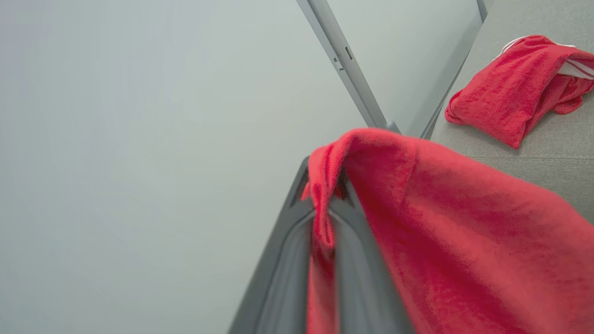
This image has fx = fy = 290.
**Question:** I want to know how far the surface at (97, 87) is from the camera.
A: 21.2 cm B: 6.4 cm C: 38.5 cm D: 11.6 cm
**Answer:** C

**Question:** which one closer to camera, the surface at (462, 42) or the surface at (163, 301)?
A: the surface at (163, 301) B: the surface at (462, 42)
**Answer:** A

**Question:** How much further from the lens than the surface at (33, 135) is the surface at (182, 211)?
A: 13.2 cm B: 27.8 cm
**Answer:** A

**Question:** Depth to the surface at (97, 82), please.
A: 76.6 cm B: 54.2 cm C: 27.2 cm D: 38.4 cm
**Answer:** D

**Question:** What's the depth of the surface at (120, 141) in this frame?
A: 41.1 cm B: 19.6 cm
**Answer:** A

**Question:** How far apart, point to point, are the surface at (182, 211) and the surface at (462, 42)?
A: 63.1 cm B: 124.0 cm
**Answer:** B

